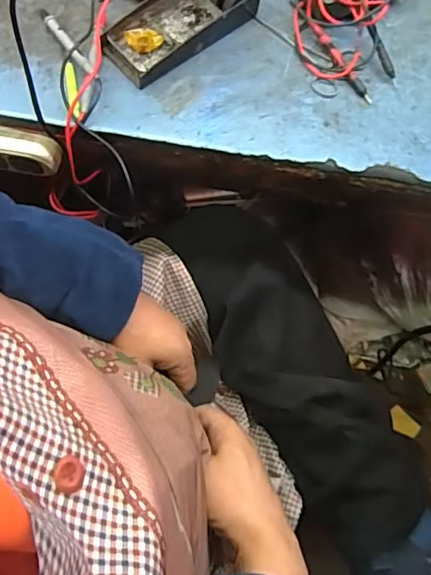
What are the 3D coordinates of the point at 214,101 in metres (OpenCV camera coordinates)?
(-0.001, -0.187, 0.521)

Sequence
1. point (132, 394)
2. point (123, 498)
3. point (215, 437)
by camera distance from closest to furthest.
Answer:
point (123, 498) → point (132, 394) → point (215, 437)

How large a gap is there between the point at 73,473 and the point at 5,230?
0.242 metres

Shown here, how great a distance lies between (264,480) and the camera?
0.485 m

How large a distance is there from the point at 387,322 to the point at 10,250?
97.8 centimetres

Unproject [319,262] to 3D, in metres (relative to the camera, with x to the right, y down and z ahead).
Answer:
(0.217, -0.061, 1.170)

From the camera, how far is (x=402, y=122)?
1.726 feet

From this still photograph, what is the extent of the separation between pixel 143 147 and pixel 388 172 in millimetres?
236

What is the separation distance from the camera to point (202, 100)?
520mm

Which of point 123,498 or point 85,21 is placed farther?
point 85,21

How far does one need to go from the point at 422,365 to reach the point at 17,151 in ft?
3.370

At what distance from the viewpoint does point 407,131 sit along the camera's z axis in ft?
1.713

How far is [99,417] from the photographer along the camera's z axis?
31.1 cm

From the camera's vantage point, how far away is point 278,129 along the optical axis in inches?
20.28

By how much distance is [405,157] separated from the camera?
0.512 meters

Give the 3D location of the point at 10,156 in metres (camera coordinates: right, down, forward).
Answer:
(-0.213, -0.137, 0.532)

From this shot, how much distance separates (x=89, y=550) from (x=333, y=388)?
383mm

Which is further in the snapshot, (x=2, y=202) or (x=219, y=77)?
(x=219, y=77)

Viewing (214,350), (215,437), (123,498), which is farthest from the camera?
(214,350)

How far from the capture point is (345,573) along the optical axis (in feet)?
2.116

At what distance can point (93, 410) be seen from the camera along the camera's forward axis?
0.311 m

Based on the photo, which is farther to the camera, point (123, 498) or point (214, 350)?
point (214, 350)

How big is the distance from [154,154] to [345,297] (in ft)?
2.560
